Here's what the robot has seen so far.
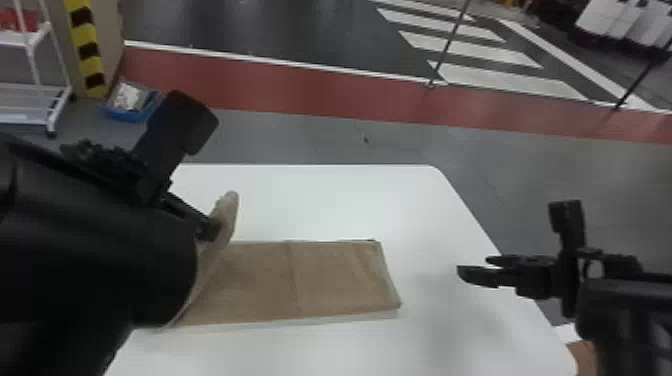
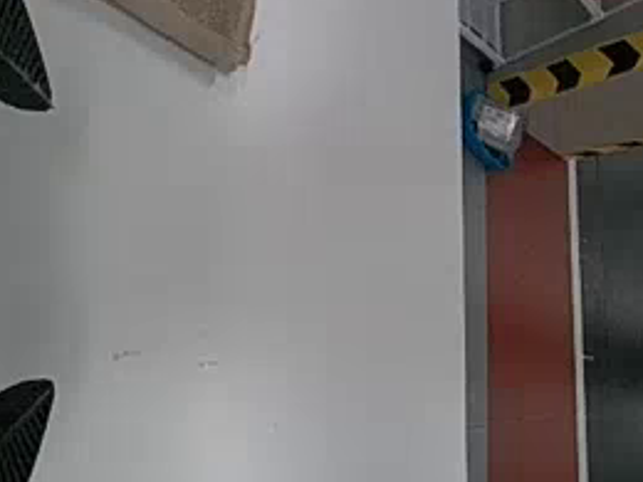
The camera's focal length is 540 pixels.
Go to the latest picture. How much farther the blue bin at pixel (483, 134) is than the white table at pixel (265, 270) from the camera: 1.8 m.
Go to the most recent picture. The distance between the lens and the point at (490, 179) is 2.3 m.
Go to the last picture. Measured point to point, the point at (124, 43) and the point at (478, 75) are 2.3 m apart.
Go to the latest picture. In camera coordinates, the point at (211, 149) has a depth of 0.3 m.
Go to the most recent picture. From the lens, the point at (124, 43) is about 0.3 m away.
